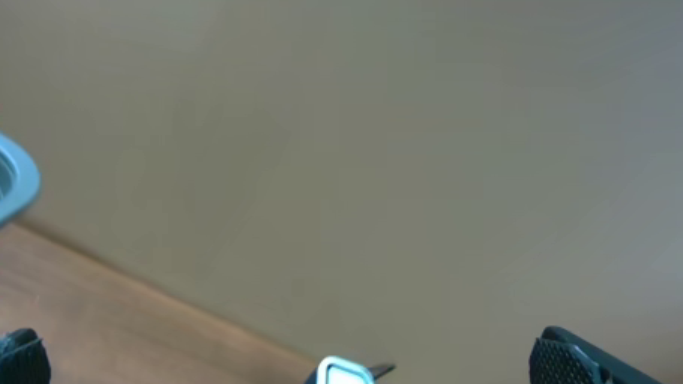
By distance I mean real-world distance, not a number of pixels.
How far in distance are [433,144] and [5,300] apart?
1.886 feet

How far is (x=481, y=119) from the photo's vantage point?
621 mm

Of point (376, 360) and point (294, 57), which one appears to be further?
point (376, 360)

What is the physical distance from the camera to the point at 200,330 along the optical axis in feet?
2.334

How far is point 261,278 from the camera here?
0.729 m

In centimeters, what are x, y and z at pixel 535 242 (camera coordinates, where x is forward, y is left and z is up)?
(70.5, -26.6, -6.9)

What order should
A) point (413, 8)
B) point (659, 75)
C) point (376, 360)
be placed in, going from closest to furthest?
point (413, 8) < point (659, 75) < point (376, 360)

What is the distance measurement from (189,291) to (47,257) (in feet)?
0.693

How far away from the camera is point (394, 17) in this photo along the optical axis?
56.5cm

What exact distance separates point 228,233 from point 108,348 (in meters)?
0.217

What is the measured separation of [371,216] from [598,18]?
35.6 cm

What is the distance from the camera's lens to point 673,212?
2.246 feet

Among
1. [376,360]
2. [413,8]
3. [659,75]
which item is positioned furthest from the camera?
[376,360]

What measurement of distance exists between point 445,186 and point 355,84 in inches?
7.26

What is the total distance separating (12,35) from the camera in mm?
561

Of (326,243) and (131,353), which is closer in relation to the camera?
(131,353)

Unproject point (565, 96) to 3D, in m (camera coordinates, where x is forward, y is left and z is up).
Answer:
(0.610, -0.267, 0.115)

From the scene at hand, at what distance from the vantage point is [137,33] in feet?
1.853

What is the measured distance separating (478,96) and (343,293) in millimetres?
342

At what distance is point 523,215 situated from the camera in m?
0.686

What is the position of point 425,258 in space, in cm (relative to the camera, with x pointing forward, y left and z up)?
(71.7, -11.9, -9.6)

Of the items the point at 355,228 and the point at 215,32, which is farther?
the point at 355,228

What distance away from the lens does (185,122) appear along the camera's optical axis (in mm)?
617
